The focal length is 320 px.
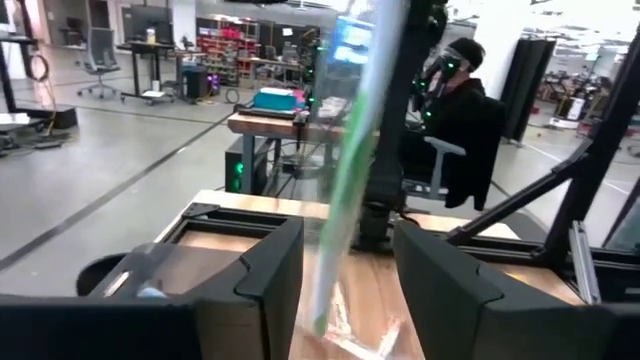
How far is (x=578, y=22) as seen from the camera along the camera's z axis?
4.45 meters

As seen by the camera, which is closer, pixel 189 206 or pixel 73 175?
pixel 189 206

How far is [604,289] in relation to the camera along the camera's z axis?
0.66 m

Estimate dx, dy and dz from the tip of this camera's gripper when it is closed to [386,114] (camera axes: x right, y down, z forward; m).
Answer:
(0.097, -0.132, 0.429)

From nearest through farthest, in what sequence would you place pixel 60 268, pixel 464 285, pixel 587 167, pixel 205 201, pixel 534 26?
1. pixel 464 285
2. pixel 587 167
3. pixel 205 201
4. pixel 60 268
5. pixel 534 26

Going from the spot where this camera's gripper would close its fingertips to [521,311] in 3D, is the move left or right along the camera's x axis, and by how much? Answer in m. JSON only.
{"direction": "right", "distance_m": 0.020}

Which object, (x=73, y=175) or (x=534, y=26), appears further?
(x=534, y=26)

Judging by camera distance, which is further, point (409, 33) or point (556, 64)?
point (556, 64)

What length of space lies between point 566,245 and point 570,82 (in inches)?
215.50

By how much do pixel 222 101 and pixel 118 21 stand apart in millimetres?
1987

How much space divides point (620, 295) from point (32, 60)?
5.57 meters

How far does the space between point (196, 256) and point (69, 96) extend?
20.116 feet

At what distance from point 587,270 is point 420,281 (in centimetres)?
68.5

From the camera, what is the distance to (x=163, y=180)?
9.646ft

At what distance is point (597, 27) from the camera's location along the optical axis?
4402 millimetres

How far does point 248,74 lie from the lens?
5330 millimetres

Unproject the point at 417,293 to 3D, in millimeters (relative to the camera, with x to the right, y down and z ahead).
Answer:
(26, 30, 87)

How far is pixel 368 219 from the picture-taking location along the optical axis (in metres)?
0.63

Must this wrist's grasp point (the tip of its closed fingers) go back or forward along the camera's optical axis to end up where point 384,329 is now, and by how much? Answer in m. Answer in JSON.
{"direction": "forward", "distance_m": 0.349}

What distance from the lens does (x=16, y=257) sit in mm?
1794

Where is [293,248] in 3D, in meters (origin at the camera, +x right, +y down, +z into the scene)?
(-0.007, 0.017, 0.084)

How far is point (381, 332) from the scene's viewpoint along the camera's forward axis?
1.484 ft

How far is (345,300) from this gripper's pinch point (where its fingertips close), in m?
0.43

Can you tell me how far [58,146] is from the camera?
3.42 metres

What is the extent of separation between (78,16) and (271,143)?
487.0 centimetres

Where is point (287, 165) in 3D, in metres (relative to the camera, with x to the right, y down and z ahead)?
(-0.306, -0.152, 2.882)

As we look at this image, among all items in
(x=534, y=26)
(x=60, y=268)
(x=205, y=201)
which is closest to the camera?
(x=205, y=201)
